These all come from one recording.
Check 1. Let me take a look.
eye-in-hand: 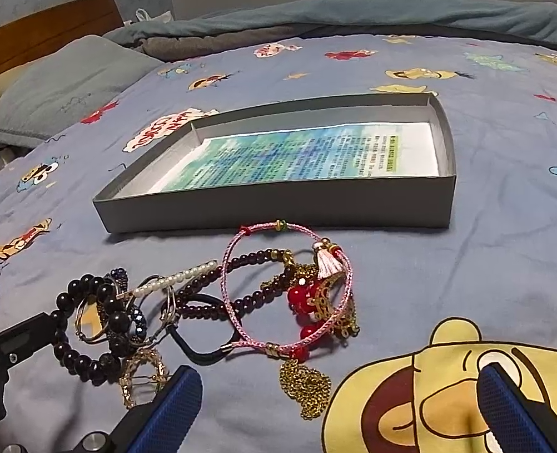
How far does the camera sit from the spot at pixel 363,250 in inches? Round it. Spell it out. eight inches
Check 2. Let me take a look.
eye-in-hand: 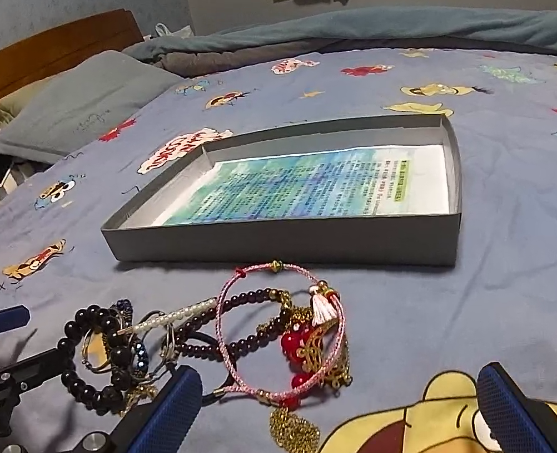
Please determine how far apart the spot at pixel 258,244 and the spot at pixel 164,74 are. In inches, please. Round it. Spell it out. fifty inches
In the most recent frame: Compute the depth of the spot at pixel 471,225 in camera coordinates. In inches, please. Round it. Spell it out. eight inches
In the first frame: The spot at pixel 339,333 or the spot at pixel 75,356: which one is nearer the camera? the spot at pixel 339,333
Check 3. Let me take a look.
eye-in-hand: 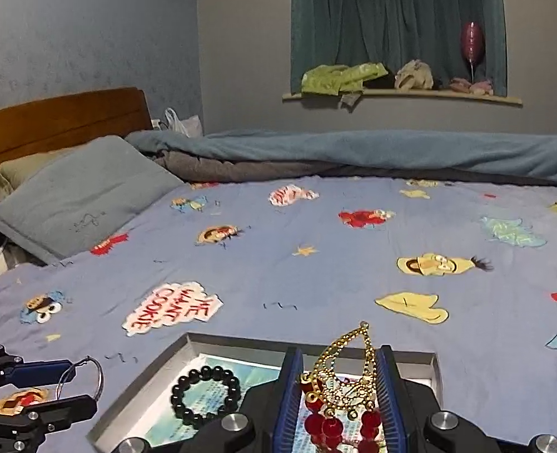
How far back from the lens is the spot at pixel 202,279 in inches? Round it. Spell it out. twenty-three inches
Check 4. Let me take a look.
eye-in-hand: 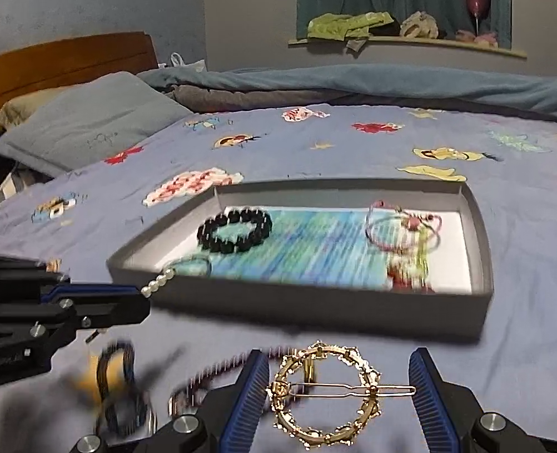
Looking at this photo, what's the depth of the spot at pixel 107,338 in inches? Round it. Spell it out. nine inches
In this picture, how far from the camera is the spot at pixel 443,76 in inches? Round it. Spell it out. forty-one inches
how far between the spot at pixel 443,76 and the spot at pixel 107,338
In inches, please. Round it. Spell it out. forty-nine inches
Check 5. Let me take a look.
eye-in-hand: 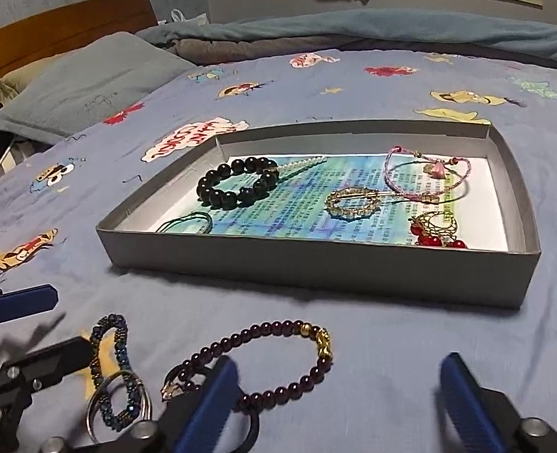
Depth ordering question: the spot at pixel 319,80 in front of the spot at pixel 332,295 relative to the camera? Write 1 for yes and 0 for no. 0
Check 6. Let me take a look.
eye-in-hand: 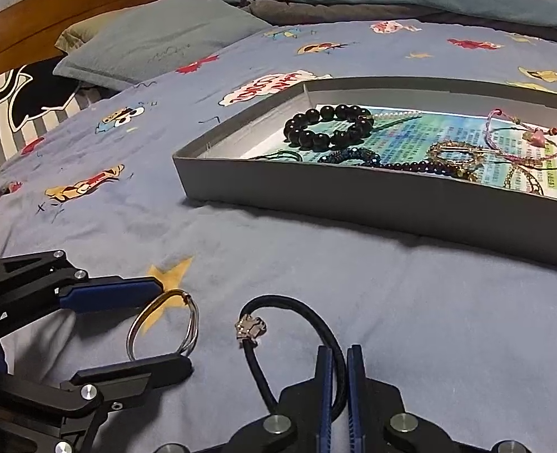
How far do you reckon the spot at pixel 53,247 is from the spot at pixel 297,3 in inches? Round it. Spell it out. forty-nine inches
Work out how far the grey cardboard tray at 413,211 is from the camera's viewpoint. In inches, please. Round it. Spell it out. six inches
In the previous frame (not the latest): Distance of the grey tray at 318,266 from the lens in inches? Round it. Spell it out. seven inches
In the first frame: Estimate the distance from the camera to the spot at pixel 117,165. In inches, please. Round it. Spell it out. eighteen inches
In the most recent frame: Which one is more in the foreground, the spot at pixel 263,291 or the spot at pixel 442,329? the spot at pixel 442,329
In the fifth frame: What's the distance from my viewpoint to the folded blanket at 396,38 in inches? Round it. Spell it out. thirty-eight inches
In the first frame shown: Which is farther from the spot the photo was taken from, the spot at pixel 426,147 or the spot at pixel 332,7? the spot at pixel 332,7
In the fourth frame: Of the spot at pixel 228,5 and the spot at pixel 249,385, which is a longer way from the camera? the spot at pixel 228,5
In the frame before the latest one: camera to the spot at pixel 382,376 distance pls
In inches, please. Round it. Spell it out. five inches
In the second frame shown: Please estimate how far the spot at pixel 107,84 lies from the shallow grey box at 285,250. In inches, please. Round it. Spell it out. forty-six inches
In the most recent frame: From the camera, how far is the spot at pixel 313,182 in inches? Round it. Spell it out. seven inches
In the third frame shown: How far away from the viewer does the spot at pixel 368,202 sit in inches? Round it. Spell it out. thirty-five inches
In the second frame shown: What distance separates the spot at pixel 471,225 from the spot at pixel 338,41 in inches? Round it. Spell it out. forty-three inches
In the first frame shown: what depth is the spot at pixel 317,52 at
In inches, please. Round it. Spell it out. thirty-three inches
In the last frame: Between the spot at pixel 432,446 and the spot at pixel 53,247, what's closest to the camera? the spot at pixel 432,446
